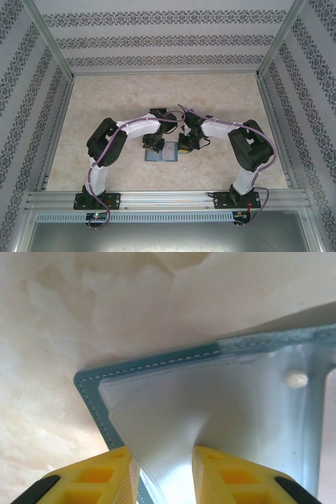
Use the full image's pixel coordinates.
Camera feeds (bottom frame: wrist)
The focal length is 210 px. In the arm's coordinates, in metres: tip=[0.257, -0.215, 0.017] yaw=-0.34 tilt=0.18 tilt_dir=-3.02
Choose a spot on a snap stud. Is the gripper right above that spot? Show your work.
Snap stud: pixel (296, 378)
Where the gripper would land: (166, 455)
Error right in the image ≈ 0.043 m
Error up in the image ≈ 0.044 m
Image right, in the arm's axes = (cos(yaw), sin(yaw)) = (cos(-0.34), sin(-0.34)) = (0.943, -0.333)
Image up, in the arm's axes = (-sin(yaw), cos(yaw)) = (0.333, 0.943)
Move = error right × image right + error up × image up = 0.043 × (0.943, -0.333) + 0.044 × (0.333, 0.943) = (0.055, 0.027) m
New position = tip + move = (0.257, -0.215) + (0.055, 0.027) = (0.312, -0.188) m
Distance to move = √(0.055² + 0.027²) = 0.061 m
Lined up (within 0.02 m)? 0.061 ≥ 0.02, so no
